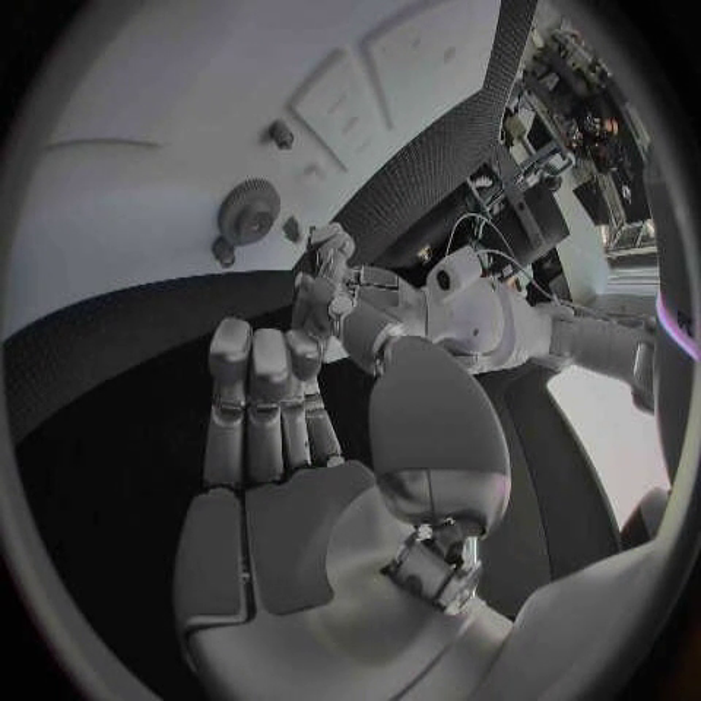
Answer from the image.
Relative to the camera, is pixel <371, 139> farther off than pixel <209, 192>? Yes
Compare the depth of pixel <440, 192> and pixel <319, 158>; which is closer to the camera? Pixel <319, 158>
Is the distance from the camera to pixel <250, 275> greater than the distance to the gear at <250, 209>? Yes
